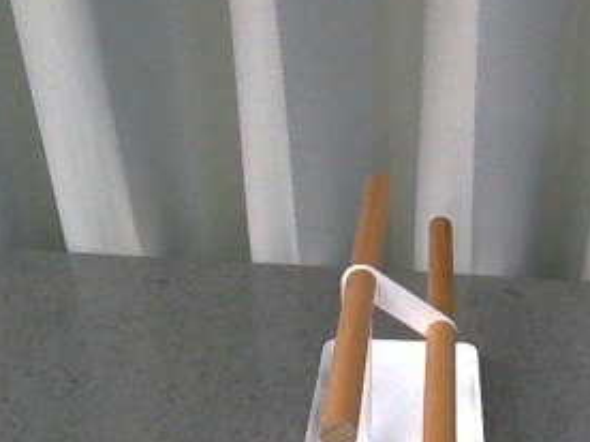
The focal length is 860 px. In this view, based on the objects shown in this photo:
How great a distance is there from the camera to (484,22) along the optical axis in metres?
0.595

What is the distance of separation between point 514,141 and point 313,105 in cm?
15.4

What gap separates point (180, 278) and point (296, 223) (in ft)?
0.350

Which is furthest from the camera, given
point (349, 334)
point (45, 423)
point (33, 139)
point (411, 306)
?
point (33, 139)

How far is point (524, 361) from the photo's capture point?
0.590 metres

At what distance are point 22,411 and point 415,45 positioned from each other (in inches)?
14.65

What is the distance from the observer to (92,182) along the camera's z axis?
2.374ft

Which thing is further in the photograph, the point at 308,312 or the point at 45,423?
the point at 308,312

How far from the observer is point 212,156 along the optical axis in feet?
2.391

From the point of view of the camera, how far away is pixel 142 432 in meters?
0.538

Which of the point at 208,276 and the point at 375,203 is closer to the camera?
the point at 375,203

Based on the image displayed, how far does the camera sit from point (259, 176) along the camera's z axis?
2.287ft

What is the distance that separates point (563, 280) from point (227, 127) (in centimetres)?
30.4

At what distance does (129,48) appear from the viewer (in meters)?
0.681

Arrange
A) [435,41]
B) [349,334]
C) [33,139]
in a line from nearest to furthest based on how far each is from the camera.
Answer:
[349,334]
[435,41]
[33,139]

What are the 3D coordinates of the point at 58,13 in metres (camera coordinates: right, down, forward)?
(-0.164, -0.144, 0.654)

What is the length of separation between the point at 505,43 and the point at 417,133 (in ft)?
0.336

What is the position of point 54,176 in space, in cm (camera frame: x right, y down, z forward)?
(-19.1, -3.4, 73.2)

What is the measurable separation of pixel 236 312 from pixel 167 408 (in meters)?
0.127

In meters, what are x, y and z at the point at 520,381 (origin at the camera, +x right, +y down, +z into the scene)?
(0.156, 0.110, 0.570)

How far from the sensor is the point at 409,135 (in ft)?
2.231

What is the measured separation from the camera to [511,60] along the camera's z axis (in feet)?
2.012

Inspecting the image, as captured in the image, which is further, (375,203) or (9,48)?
(9,48)
